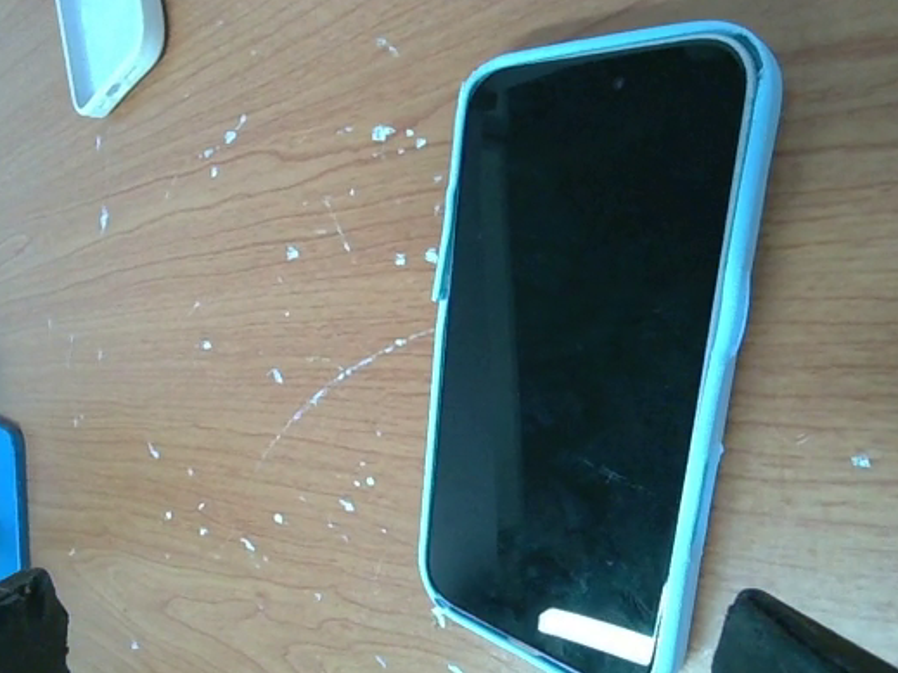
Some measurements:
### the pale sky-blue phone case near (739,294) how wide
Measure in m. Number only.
0.075

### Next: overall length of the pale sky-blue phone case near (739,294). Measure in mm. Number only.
151

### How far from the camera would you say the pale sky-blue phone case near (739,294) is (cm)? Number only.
13.3

